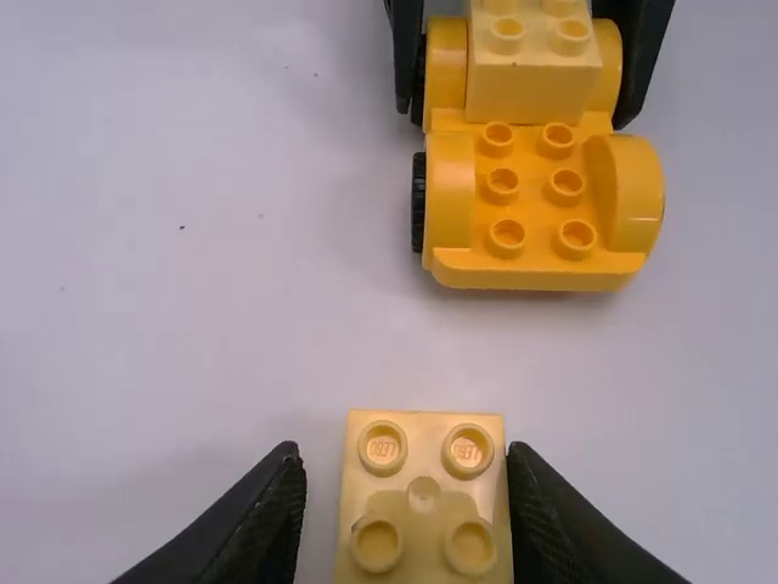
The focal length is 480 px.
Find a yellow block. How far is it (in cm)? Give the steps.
Pixel: (552, 206)
Endpoints: (426, 198), (662, 202)
Apparent size = √((662 - 426)² + (202 - 198)²) = 236 px
True size ≈ 5.4 cm
Distance = focal length · true size / apparent size = 480 · 5.4 / 236 = 11.0 cm
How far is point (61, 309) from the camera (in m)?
0.127
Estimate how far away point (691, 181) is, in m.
0.150
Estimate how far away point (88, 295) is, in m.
0.130
